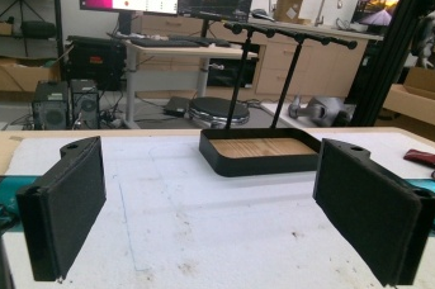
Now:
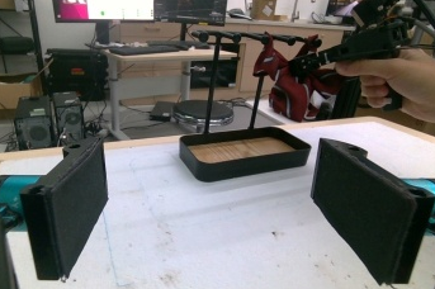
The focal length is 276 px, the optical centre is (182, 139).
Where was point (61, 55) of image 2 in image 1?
[81, 42]
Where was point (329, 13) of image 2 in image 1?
[354, 20]
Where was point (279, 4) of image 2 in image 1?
[304, 7]
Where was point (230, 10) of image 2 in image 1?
[253, 10]
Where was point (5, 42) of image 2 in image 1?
[28, 26]
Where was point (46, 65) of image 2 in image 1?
[66, 51]
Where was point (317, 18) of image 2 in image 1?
[342, 24]
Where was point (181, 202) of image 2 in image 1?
[200, 194]
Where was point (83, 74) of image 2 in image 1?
[101, 63]
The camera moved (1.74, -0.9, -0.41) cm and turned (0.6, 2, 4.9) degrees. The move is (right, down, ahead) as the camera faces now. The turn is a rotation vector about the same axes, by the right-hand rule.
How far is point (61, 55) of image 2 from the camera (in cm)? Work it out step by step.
In image 1: (81, 42)
Lens distortion: small
Without the rotation = (81, 42) rotated by (-0.6, -2, -4.9) degrees = (62, 53)
Shift in y = 53 - 55 = -2 px, too small to triangulate
Estimated depth ≈ 260.2 cm
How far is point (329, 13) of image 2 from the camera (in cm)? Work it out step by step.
In image 1: (354, 20)
Lens distortion: small
Without the rotation = (354, 20) rotated by (-0.6, -2, -4.9) degrees = (330, 12)
Shift in x = 330 - 329 = 1 px, too small to triangulate
Estimated depth ≈ 351.8 cm
